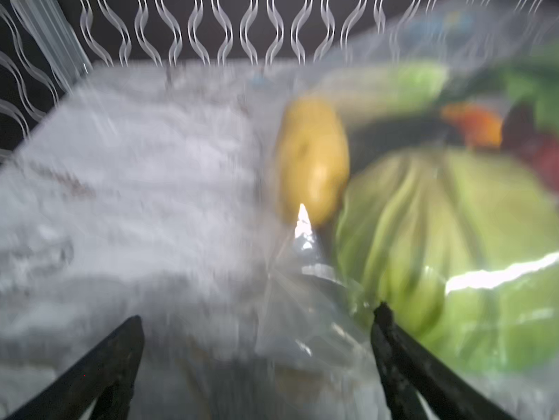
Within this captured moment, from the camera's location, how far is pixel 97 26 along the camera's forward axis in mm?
323

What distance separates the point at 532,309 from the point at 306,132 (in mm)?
121

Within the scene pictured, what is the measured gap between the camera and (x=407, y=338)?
3.27 inches

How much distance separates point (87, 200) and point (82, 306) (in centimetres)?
8.7

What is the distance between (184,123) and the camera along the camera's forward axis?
251 millimetres

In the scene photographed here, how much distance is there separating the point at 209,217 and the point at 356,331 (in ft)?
0.402

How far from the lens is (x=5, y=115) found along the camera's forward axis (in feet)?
0.839

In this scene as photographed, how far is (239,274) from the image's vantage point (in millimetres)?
159

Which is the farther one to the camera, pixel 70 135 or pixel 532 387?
pixel 70 135

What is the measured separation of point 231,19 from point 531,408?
46.8 centimetres

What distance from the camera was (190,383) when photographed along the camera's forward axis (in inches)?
4.87

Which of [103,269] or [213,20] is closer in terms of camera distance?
[103,269]

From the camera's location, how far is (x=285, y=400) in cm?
12.4

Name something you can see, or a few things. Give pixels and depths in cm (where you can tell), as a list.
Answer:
- green melon [454, 232]
- yellow lemon [311, 160]: 14.2 cm

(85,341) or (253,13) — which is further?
(253,13)

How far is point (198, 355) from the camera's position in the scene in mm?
131

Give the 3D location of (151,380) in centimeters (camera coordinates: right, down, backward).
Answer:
(-6.8, 8.3, -12.2)

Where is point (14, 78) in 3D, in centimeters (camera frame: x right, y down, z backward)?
(-34.6, -15.9, -26.5)
